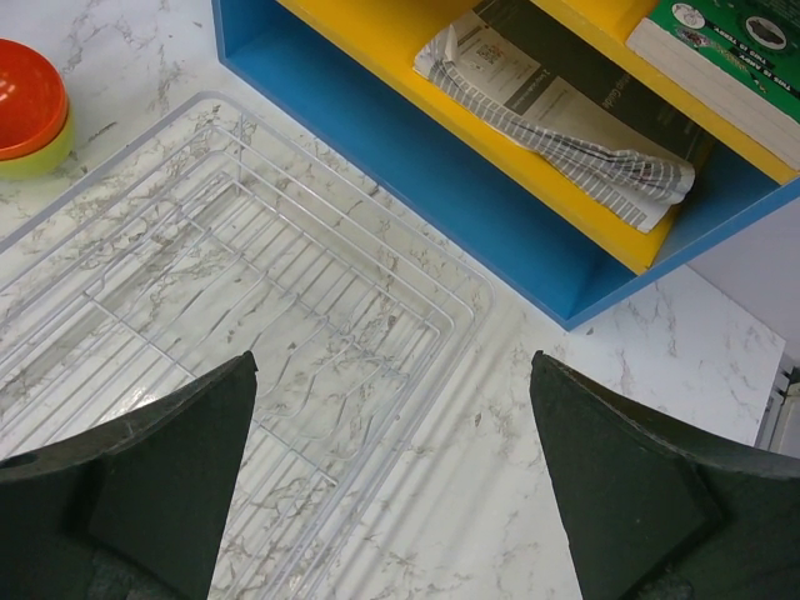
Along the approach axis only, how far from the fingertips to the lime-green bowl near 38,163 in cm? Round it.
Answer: 29
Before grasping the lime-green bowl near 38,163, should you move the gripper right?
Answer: No.
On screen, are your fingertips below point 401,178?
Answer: Yes.
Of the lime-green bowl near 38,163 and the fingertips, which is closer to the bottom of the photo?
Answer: The fingertips.
